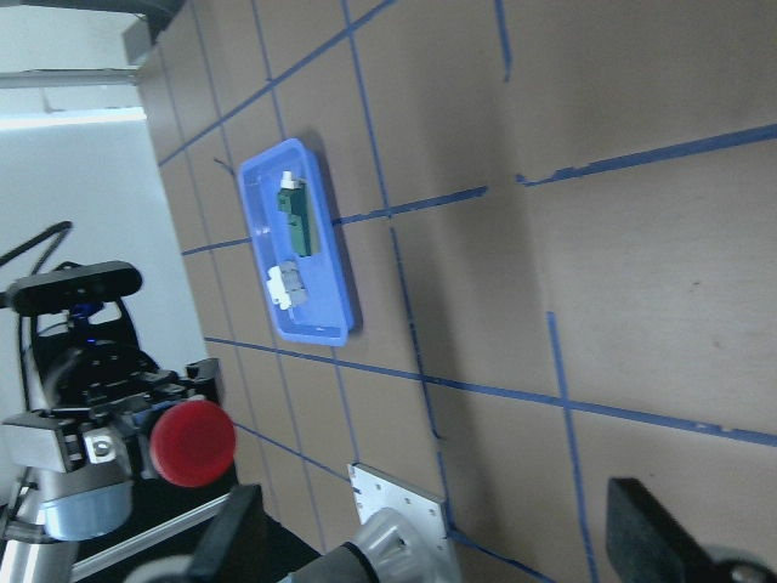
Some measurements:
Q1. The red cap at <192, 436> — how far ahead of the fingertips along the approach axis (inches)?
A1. 6.9 inches

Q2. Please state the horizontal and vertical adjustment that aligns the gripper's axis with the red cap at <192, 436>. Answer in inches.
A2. 5.2 inches to the left; 1.9 inches down

